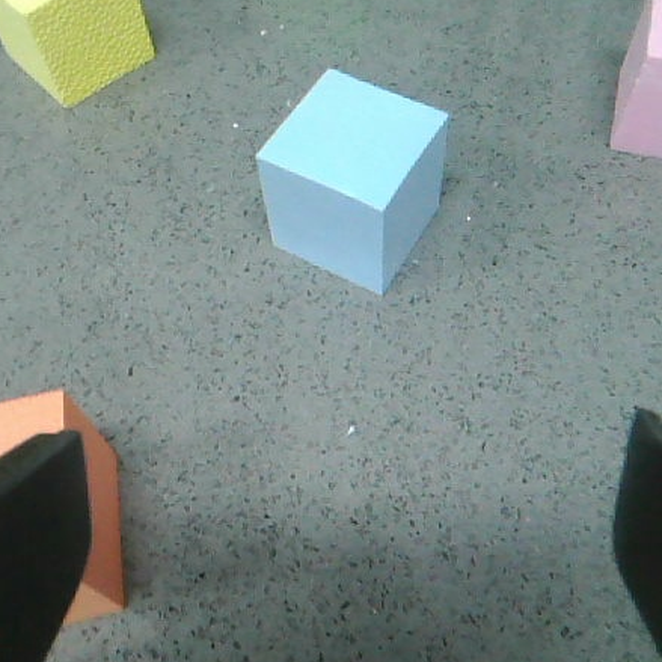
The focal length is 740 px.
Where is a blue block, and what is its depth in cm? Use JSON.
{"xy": [352, 168], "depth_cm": 29.6}
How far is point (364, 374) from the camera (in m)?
0.314
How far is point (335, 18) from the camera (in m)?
0.439
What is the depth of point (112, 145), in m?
0.389
